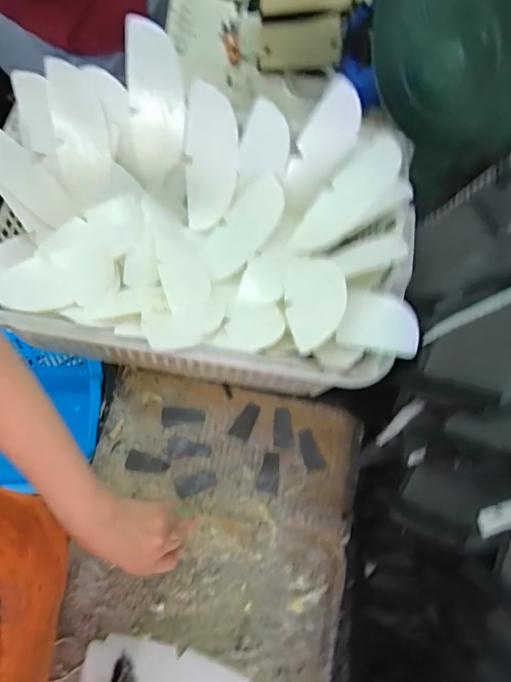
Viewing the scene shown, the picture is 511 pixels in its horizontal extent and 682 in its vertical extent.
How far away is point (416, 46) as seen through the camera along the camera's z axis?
0.632m

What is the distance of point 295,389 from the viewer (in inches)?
23.52

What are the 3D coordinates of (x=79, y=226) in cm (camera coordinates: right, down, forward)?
(-23.8, -14.2, 60.3)

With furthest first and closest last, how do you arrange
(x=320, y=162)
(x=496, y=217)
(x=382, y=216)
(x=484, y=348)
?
(x=320, y=162), (x=382, y=216), (x=496, y=217), (x=484, y=348)

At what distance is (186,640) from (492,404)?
1.294 ft

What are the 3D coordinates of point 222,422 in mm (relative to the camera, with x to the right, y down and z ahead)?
(-47, 113, 571)

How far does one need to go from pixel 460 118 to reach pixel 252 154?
257 millimetres

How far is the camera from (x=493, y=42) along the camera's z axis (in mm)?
614

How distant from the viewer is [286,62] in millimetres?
884

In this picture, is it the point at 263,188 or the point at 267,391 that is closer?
the point at 267,391

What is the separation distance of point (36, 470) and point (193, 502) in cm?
22.3

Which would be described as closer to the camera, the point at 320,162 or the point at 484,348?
the point at 484,348

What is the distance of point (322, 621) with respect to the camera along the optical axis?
473 millimetres

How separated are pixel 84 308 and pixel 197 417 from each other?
0.194m

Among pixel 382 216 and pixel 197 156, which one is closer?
pixel 382 216

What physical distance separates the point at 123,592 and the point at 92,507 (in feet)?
0.552

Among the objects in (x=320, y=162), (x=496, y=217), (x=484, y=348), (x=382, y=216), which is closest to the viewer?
(x=484, y=348)

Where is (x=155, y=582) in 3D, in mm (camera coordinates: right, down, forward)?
(-119, 288, 464)

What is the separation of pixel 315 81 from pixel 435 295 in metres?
0.526

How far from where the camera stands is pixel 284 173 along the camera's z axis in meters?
0.662

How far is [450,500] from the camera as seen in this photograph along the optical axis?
1.344 feet

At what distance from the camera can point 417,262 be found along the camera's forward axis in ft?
1.917

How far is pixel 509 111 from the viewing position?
2.090ft
